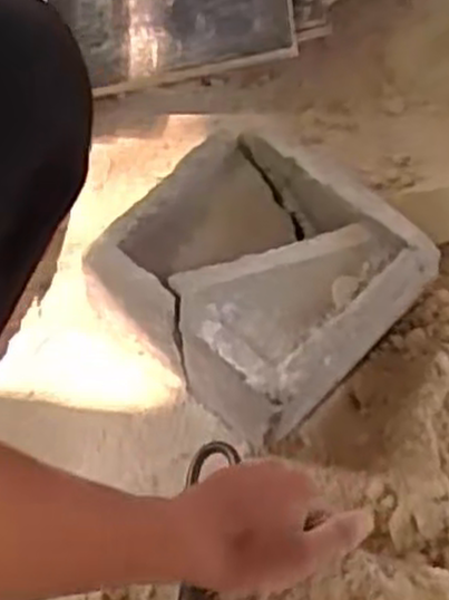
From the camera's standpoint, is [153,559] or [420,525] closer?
[153,559]

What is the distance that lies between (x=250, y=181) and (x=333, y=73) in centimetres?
22.0

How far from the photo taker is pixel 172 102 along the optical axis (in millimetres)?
868

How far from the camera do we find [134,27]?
2.714 ft

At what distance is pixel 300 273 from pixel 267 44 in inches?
9.59

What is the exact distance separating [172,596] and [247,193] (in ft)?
1.055

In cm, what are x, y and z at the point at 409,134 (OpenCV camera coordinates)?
(18.1, -16.3, 85.1)

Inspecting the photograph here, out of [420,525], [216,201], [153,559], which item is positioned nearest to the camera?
[153,559]

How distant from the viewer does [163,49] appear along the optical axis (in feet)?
2.652

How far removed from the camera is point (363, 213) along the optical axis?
2.290 ft

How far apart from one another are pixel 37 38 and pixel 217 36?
0.514 metres

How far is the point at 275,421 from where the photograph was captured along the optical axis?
0.646m

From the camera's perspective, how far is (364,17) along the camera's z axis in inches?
36.55

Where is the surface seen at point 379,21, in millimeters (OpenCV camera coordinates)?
(168, -302, 926)

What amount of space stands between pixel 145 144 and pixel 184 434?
29.5cm

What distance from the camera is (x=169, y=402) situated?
0.712 m

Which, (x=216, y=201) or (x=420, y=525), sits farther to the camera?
(x=216, y=201)

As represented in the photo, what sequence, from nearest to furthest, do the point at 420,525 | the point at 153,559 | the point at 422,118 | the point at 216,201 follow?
the point at 153,559, the point at 420,525, the point at 216,201, the point at 422,118

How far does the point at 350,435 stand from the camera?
698mm

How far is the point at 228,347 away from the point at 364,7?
0.492 metres

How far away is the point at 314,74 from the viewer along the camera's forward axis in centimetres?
88.8

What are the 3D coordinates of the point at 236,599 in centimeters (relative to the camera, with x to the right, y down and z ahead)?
(0.6, 17.4, 53.1)
